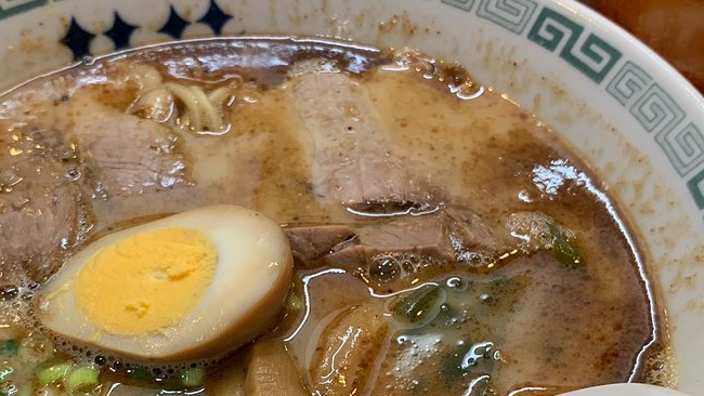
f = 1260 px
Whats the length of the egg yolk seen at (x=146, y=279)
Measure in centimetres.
3.5 cm

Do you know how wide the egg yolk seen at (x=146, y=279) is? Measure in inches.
0.9 in

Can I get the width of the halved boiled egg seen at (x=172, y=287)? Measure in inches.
1.3 in

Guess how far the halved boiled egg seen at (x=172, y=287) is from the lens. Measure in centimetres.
29.5 cm

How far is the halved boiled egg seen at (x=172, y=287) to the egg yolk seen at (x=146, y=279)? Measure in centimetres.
0.7 cm

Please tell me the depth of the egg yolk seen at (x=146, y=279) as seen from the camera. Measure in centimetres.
29.7 cm

